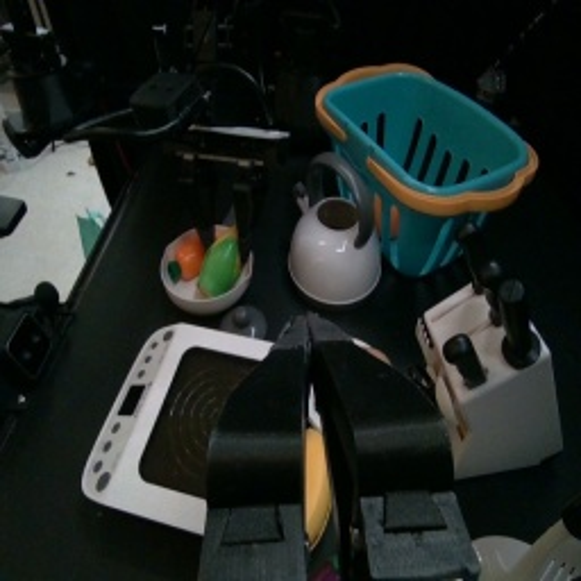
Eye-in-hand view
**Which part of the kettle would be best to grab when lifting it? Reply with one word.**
Handle

**Is the camera more than 80 centimeters away from the white kettle near x=337, y=246? True or false?**
false

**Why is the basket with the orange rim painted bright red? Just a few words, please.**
It's teal, not red.

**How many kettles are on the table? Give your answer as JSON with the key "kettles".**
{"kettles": 1}

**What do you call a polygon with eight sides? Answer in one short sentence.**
A polygon with eight sides is called an octagon.

